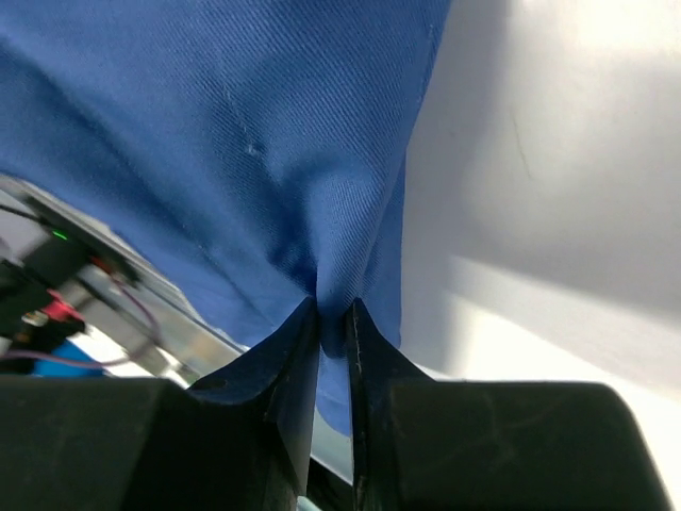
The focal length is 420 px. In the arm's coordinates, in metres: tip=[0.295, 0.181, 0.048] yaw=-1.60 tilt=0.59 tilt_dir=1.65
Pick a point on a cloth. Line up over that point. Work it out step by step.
Cloth: pixel (232, 132)
Where the gripper would land: (383, 242)
Gap right in the image ~ -0.042 m
Gap up in the image ~ 0.052 m
Image right, in the arm's axes = (cos(yaw), sin(yaw)) = (cos(-1.60), sin(-1.60)) = (-0.029, -1.000)
Image up, in the arm's axes = (-sin(yaw), cos(yaw)) = (1.000, -0.029)
Move = gap right * image right + gap up * image up = -0.042 * (-0.029, -1.000) + 0.052 * (1.000, -0.029) = (0.053, 0.040) m
Target = tip + move = (0.295, 0.181) + (0.053, 0.040) = (0.348, 0.221) m
Distance to move = sqrt(0.053**2 + 0.040**2) = 0.066 m
Lined up before moving (within 0.02 m)? 0.066 >= 0.02, so no
